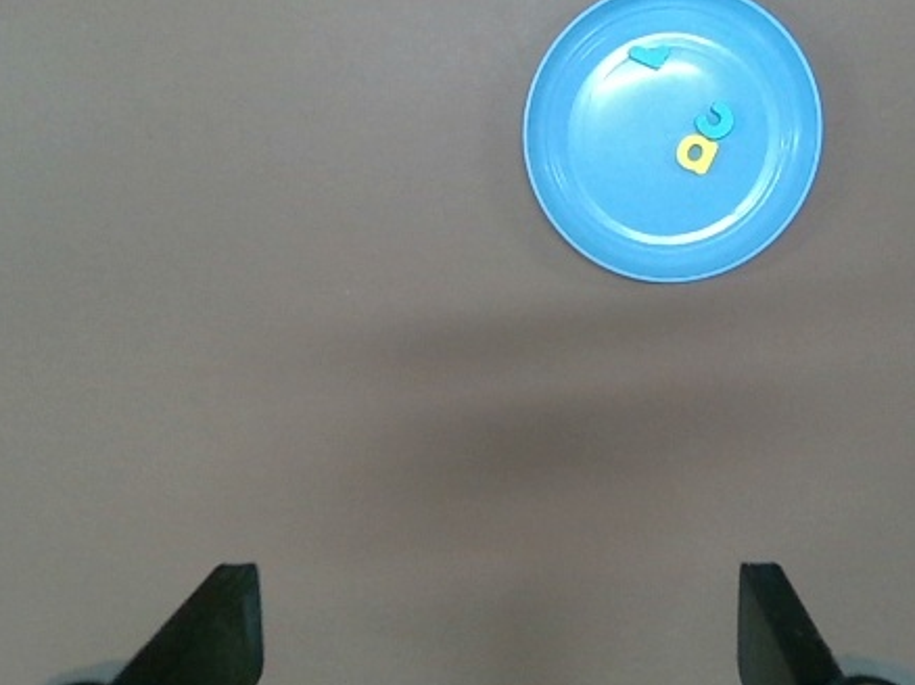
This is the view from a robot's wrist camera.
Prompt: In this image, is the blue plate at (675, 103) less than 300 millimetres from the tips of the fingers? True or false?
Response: false

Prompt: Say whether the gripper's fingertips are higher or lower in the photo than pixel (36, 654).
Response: higher

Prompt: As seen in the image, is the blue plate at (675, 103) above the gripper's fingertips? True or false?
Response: true

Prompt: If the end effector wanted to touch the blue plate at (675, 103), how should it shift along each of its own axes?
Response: right by 92 millimetres; up by 144 millimetres; forward by 397 millimetres

